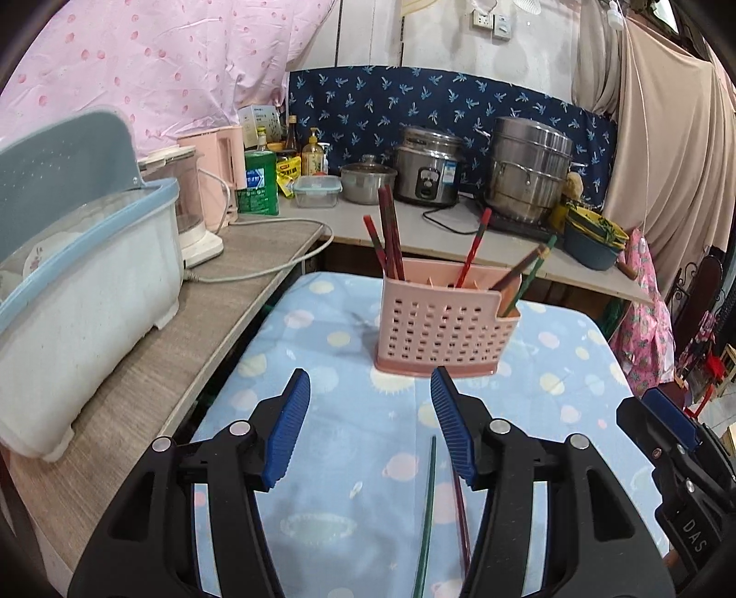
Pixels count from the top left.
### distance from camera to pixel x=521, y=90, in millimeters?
About 767 mm.

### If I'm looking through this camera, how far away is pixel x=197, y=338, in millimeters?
About 316 mm.

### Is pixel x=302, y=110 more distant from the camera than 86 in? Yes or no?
No.

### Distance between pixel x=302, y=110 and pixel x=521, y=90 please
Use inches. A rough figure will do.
About 36 in.

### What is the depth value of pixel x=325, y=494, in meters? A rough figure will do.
About 0.24 m.

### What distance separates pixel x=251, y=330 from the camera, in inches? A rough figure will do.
About 17 in.

